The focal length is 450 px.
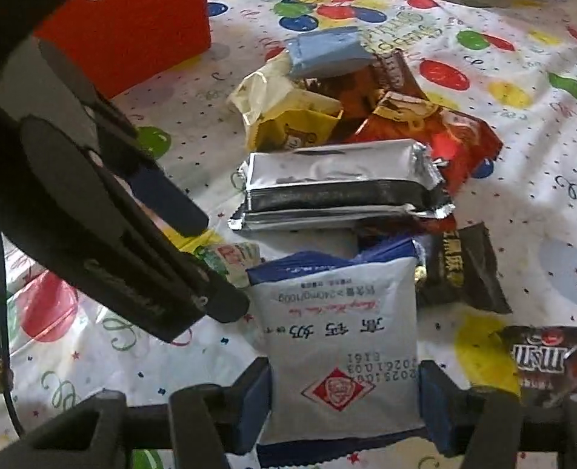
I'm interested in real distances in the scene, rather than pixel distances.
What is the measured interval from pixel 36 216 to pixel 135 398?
0.120 meters

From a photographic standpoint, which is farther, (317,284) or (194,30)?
(194,30)

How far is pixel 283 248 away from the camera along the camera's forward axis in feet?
0.839

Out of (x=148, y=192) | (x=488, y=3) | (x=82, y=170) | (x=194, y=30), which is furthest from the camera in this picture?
(x=488, y=3)

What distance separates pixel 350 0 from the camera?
1.654 feet

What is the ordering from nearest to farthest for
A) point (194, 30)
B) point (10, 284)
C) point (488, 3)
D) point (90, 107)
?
point (90, 107) < point (10, 284) < point (194, 30) < point (488, 3)

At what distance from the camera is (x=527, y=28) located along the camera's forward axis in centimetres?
47.4

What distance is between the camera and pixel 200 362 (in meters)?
0.212

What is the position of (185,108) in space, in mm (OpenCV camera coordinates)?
(-85, -101, 351)

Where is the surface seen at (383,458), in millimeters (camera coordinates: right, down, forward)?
(40, 98, 177)

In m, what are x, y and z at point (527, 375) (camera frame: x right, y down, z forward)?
(0.109, 0.064, 0.179)

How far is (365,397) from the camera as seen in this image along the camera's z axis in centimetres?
12.8

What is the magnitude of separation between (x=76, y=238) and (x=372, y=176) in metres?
0.162

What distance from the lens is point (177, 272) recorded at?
0.496 feet

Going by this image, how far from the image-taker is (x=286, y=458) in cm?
13.1

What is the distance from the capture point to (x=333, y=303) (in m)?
0.139

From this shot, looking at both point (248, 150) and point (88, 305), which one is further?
point (248, 150)

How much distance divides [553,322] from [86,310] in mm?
259

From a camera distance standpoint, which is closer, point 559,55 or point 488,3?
point 559,55

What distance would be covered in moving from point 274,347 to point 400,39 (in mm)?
395

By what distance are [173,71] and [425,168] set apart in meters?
0.269

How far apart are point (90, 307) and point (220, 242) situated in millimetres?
84

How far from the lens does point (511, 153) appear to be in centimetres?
30.7
